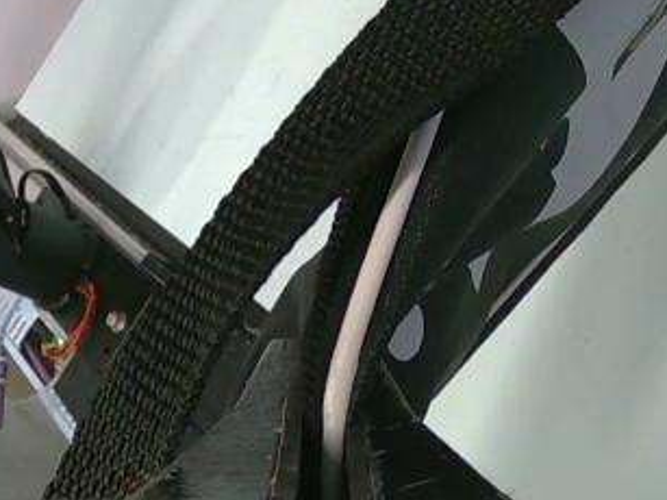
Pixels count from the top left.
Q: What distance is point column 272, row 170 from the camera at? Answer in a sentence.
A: Seen from the camera, point column 272, row 170 lies at a depth of 11.1 centimeters.
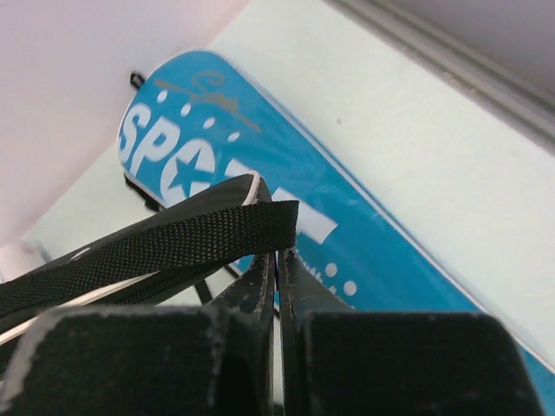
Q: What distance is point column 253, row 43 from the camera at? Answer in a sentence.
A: Seen from the camera, point column 253, row 43 lies at a depth of 52.2 centimeters.
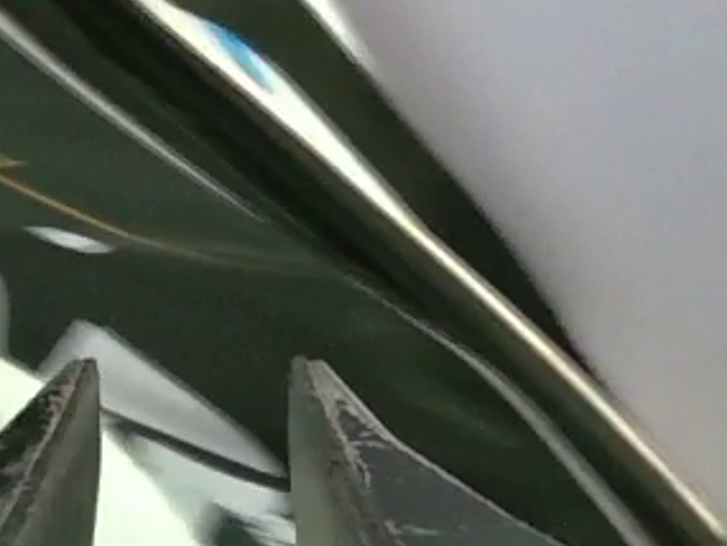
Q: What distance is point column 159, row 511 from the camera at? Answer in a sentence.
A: Seen from the camera, point column 159, row 511 lies at a depth of 44.0 centimeters.
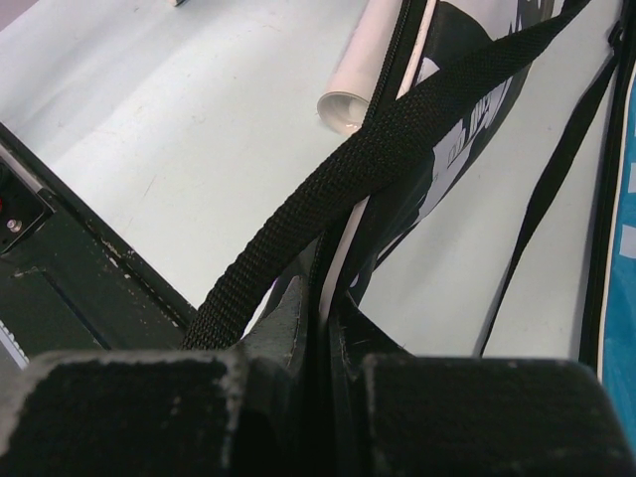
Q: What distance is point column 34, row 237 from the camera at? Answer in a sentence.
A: Seen from the camera, point column 34, row 237 lies at a depth of 43.0 centimeters.
